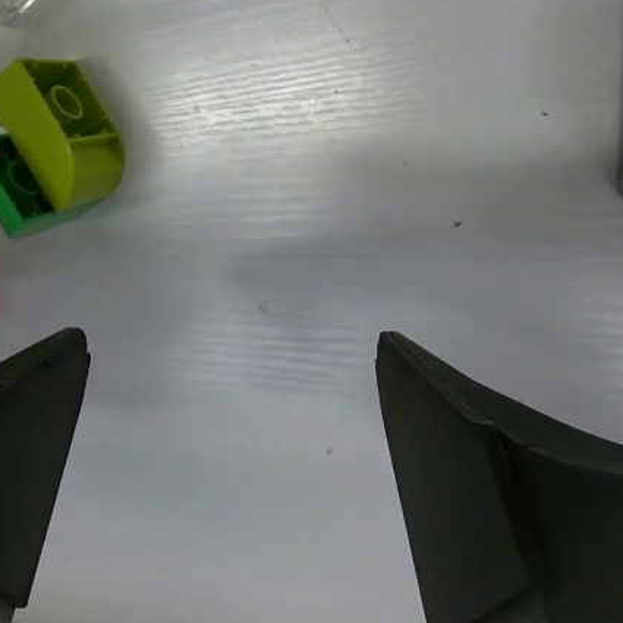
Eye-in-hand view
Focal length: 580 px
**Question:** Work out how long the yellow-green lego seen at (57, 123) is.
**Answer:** 0.054 m

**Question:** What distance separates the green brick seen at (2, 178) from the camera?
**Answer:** 0.188 m

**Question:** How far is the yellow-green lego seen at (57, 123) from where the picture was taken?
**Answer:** 0.184 m

